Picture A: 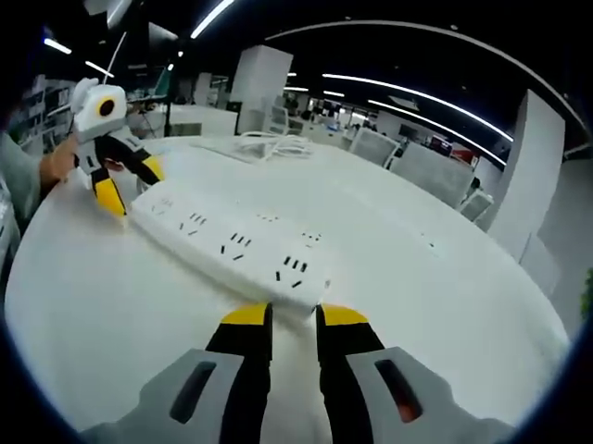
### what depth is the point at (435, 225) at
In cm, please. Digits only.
37.9

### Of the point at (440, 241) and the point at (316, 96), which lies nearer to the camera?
point at (440, 241)

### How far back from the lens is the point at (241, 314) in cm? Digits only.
9.1

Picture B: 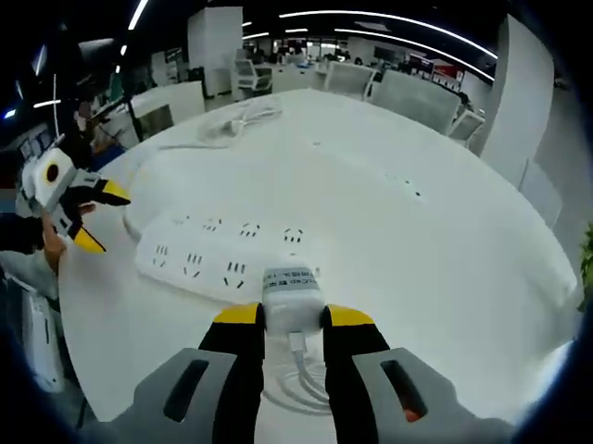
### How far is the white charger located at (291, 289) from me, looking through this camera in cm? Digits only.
11.1

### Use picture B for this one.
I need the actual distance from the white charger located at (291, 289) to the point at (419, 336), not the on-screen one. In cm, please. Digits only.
15.3

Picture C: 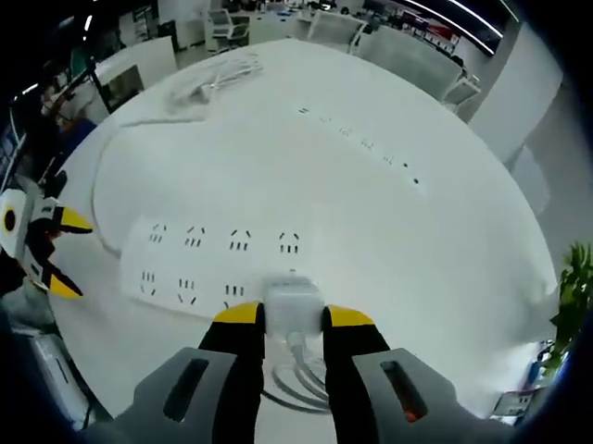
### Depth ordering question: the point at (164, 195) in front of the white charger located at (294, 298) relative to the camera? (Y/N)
N.

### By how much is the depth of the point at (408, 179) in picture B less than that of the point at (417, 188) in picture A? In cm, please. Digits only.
38.0

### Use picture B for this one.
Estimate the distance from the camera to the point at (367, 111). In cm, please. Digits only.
61.6

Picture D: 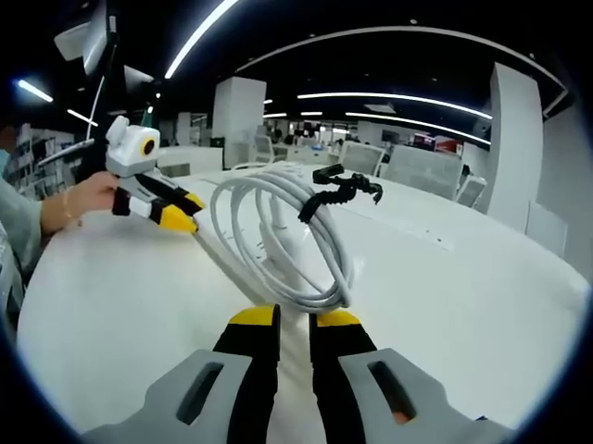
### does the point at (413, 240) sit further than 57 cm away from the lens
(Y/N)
N.

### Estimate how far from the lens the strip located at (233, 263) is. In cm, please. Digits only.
19.1

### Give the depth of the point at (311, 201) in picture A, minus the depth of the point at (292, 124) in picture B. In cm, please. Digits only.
-16.0

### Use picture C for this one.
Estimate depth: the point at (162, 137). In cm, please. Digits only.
25.3

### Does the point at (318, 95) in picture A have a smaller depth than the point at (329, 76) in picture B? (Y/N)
N.

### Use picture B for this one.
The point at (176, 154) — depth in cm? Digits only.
36.7

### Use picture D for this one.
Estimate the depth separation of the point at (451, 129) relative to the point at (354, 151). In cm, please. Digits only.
142.9

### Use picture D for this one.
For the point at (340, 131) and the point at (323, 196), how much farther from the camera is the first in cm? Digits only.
450.2

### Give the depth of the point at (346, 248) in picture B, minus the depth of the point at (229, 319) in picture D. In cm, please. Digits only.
9.2

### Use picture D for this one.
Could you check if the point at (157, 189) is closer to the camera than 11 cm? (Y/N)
N.

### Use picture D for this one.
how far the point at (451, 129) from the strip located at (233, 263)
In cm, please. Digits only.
515.6

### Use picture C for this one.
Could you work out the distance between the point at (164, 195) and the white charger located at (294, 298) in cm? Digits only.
21.0

